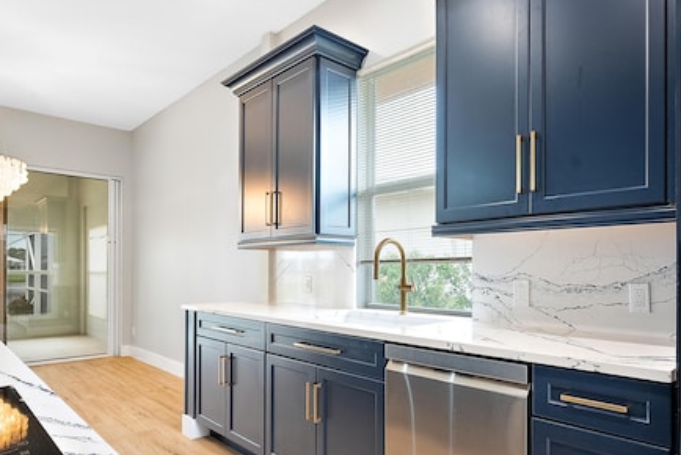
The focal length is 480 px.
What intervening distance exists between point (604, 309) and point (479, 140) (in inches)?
33.5

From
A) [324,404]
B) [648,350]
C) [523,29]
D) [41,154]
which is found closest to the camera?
[648,350]

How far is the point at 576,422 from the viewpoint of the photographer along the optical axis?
1334 mm

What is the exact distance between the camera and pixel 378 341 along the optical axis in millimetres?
1988

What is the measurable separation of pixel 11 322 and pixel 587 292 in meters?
6.72

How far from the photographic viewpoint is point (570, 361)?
4.44ft

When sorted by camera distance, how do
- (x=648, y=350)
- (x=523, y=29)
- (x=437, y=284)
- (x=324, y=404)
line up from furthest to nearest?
(x=437, y=284)
(x=324, y=404)
(x=523, y=29)
(x=648, y=350)

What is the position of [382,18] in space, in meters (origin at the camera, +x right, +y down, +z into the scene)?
(0.27, -1.29, 3.06)

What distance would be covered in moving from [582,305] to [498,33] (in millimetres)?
1151

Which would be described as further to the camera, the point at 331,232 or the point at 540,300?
the point at 331,232

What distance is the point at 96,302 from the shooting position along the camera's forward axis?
22.4ft

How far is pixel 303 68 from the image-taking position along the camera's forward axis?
306 cm

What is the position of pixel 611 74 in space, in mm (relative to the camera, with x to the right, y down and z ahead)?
(903, -506, 1566)

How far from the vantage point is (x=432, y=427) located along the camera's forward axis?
1.72 meters

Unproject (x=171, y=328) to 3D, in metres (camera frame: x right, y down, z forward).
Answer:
(-1.85, 1.13, 5.38)

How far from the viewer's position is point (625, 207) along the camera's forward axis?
4.95 ft

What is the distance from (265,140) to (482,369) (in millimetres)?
2358

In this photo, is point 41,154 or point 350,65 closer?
point 350,65

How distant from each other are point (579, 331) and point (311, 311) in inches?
65.2

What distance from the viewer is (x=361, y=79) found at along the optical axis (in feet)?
10.5

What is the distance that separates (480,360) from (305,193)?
1722 millimetres

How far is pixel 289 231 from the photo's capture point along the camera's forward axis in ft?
10.2

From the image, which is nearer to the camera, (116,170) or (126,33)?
(126,33)
